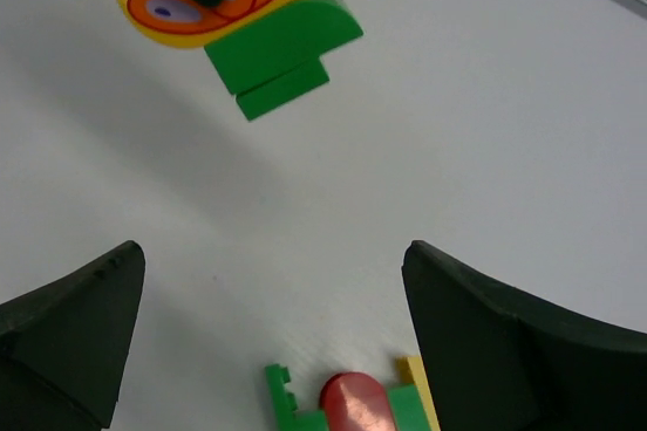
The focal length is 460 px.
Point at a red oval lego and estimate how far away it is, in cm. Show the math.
Position in the image: (355, 404)
Opposite edges: (330, 428), (391, 411)
Span in pixels = √((391 − 330)² + (428 − 411)²) = 63 px
Actual span ≈ 3.7 cm
Distance = focal length × actual span ÷ span in pixels = 460 × 3.7 ÷ 63 = 27.0 cm
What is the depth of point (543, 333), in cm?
7.5
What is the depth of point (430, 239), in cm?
33.8
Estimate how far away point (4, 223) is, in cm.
33.6
